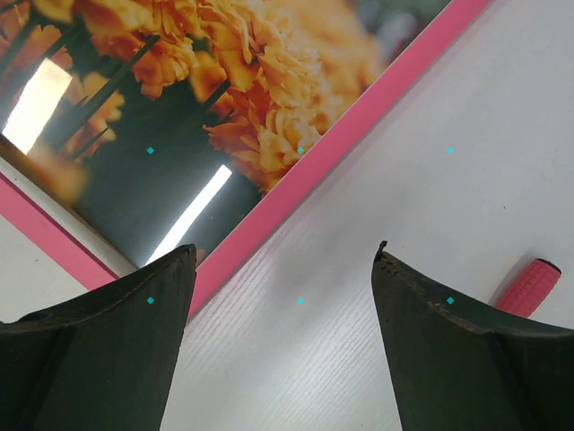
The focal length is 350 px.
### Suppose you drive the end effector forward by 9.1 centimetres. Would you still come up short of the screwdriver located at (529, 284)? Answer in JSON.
{"result": false}

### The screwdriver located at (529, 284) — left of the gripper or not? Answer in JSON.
{"result": false}

